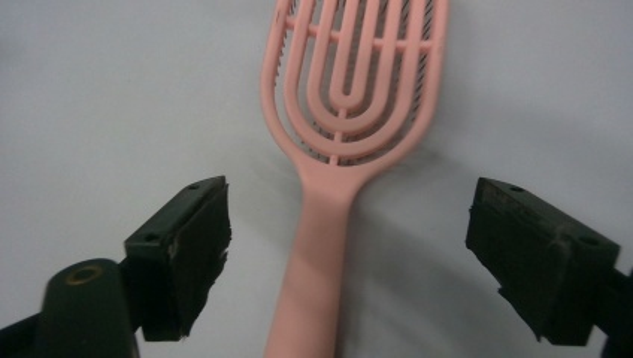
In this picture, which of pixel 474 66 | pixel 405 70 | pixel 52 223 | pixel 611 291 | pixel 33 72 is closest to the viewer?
pixel 611 291

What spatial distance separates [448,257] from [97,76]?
0.237 metres

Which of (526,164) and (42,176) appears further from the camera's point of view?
(42,176)

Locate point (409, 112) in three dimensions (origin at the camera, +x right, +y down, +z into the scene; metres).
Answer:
(0.038, -0.027, 0.130)

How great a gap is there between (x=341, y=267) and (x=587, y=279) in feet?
0.261

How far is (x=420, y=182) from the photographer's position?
149 mm

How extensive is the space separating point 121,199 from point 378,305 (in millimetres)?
149

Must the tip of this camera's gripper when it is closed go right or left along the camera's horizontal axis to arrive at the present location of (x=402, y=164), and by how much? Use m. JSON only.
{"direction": "right", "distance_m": 0.032}

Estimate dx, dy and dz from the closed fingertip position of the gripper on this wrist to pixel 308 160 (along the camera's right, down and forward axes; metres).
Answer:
(-0.012, -0.014, 0.021)

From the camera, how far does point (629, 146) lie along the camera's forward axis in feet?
0.441

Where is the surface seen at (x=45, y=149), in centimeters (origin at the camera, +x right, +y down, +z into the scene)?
(-17.2, -1.8, 20.5)

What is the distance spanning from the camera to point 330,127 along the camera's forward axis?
0.431 ft

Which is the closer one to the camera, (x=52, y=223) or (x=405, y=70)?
(x=405, y=70)

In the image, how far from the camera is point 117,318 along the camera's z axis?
51 mm

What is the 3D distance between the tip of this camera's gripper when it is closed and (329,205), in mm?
20

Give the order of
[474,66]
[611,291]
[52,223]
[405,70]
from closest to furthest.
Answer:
[611,291], [405,70], [474,66], [52,223]

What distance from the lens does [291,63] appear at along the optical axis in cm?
13.1

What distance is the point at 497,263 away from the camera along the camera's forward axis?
85mm

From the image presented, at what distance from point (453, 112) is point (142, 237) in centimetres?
14.2

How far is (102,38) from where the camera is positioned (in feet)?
0.732

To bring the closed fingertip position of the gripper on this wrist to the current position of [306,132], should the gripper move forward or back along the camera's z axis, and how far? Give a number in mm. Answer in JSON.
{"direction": "forward", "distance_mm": 19}

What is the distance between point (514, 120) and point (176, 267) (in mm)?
151

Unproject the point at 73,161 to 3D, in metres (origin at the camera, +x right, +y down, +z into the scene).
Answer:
(-0.148, -0.010, 0.198)

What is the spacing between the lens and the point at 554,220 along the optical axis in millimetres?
71

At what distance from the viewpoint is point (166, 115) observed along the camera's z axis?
0.629 ft

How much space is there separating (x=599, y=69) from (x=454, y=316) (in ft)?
0.421
